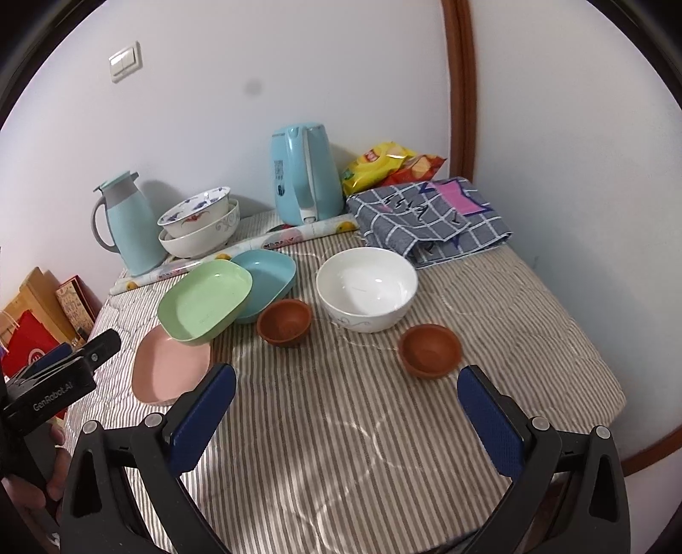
From the camera, pixel (443, 242) is more distant than pixel (388, 444) by 20.2 cm.
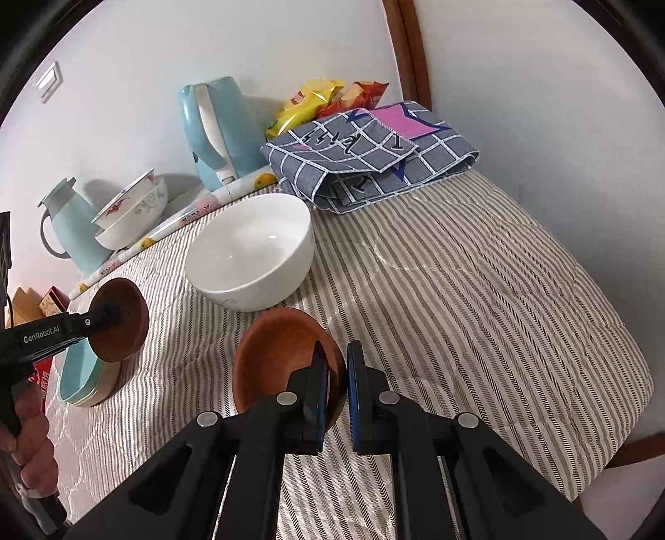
From the camera, pixel (371, 71) is more distant than pixel (342, 83) by 8.2 cm.
